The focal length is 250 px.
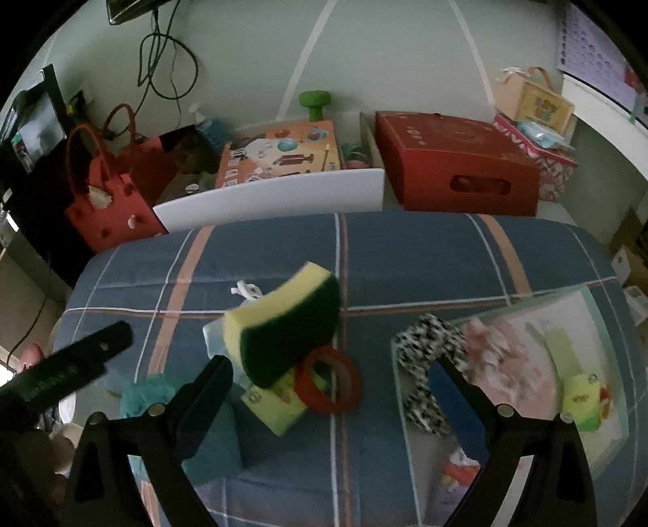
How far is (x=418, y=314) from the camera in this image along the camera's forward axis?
0.245m

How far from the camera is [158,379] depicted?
14.7cm

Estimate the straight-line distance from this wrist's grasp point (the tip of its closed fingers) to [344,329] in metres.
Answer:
0.116

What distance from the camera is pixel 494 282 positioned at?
253mm

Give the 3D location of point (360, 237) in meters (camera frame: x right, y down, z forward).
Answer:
(0.041, -0.062, 0.314)

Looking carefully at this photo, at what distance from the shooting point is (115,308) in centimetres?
28.5

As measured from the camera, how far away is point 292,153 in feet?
1.337

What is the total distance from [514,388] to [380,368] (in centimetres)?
12.4

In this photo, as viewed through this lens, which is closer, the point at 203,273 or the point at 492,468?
the point at 492,468

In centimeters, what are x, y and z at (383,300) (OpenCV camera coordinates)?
(5.8, 1.5, 25.8)

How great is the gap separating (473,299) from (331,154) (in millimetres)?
328

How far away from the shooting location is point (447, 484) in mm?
135

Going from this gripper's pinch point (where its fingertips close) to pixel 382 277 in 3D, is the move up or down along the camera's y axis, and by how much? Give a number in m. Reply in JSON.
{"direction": "up", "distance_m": 0.046}

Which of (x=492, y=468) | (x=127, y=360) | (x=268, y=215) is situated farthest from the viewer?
(x=268, y=215)

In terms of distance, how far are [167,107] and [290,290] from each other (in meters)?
0.668

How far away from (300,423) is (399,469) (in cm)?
9.7

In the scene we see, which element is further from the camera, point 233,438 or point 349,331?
point 349,331

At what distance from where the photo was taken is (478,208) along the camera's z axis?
406mm

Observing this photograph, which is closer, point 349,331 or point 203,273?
point 349,331

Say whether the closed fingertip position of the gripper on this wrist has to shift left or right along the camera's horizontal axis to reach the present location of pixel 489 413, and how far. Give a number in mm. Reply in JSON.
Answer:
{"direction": "right", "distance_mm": 52}

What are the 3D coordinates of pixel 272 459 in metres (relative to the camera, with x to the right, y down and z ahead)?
(-0.049, 0.153, 0.179)

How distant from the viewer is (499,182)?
37.8 centimetres

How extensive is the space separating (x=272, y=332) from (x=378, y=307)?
129mm

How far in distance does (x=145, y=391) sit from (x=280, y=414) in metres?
0.111

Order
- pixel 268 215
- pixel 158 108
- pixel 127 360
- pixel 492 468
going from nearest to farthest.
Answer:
pixel 492 468
pixel 127 360
pixel 268 215
pixel 158 108

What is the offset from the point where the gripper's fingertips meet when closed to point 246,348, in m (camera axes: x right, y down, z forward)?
(-0.054, 0.004, 0.023)

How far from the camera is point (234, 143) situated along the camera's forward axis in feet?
1.460
